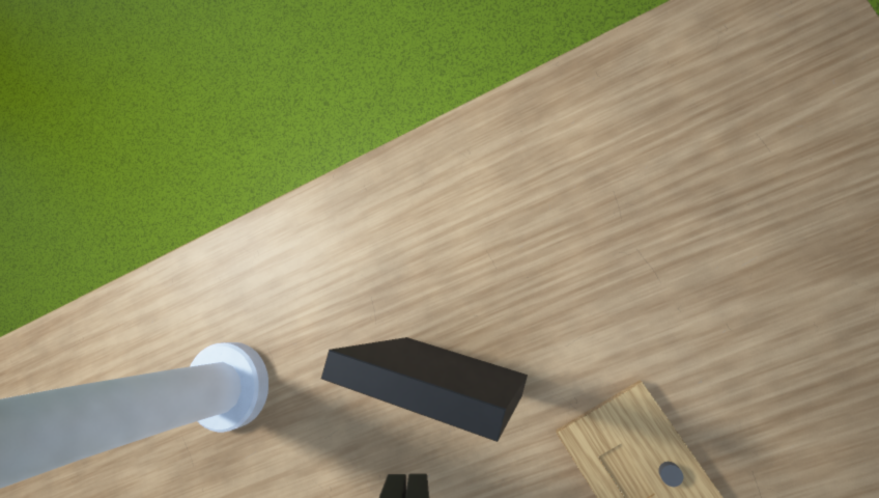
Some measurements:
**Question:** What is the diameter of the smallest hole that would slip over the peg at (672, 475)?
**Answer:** 16 millimetres

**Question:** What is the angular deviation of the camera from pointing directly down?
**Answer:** 17 degrees

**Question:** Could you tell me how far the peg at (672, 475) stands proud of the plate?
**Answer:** 10 millimetres

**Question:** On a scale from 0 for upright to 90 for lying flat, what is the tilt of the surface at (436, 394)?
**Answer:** 90 degrees

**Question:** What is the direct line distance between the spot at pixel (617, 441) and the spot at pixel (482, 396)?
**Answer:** 173 millimetres

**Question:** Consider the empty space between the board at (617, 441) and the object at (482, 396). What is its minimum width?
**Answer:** 40 millimetres

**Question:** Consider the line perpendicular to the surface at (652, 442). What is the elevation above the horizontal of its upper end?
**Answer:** 90 degrees

